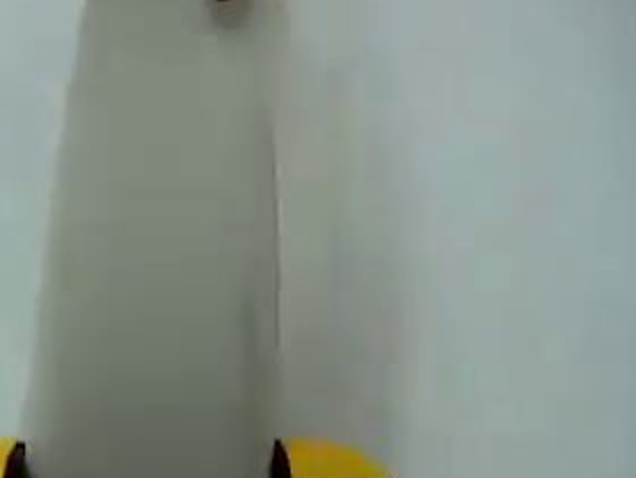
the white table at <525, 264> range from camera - 16.1 centimeters
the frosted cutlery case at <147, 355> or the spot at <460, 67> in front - The frosted cutlery case at <147, 355>
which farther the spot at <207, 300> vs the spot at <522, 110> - The spot at <522, 110>
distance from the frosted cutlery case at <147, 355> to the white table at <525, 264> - 12.9 centimeters
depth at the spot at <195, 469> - 9.0 centimeters
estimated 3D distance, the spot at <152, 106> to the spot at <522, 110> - 14.7 centimeters
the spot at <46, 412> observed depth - 8.8 centimeters
